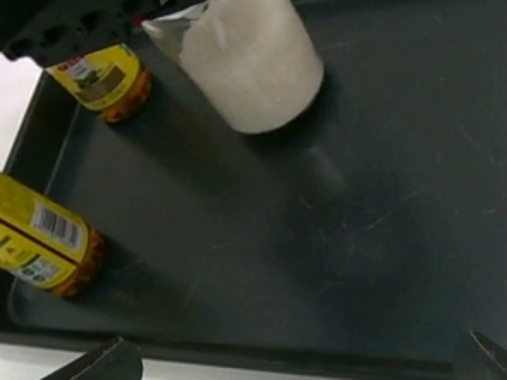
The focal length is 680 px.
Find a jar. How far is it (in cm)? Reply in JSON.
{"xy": [243, 47], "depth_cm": 31.7}
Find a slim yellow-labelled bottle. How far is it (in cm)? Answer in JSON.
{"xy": [14, 227], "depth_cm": 32.7}
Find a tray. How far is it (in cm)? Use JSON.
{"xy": [430, 207], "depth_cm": 30.9}
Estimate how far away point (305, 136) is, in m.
0.356
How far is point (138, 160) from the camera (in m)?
0.401
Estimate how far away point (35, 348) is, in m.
0.375
